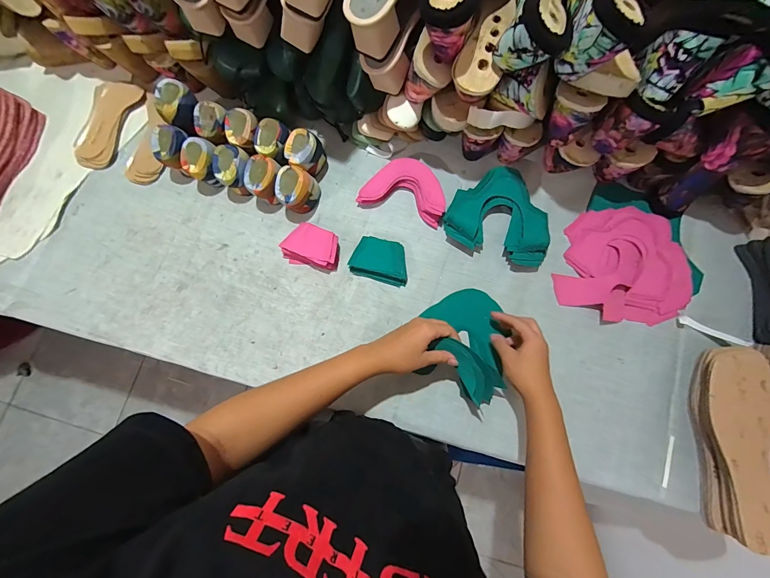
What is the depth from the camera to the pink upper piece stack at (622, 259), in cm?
55.0
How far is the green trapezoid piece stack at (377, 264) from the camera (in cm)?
55.3
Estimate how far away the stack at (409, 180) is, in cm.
57.5
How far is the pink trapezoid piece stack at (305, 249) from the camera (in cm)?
55.4
